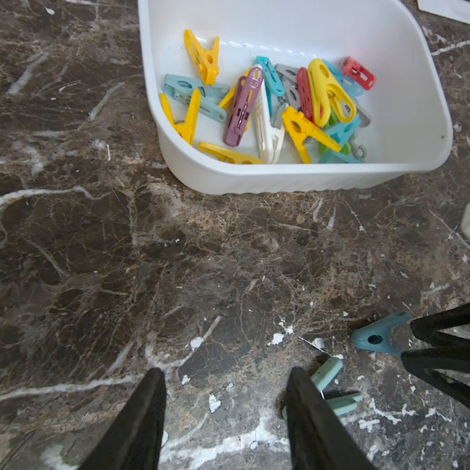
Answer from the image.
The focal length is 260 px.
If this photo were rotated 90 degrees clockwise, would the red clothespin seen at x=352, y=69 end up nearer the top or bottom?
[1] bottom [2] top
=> [1] bottom
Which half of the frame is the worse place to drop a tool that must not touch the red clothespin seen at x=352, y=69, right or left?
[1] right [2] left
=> [1] right
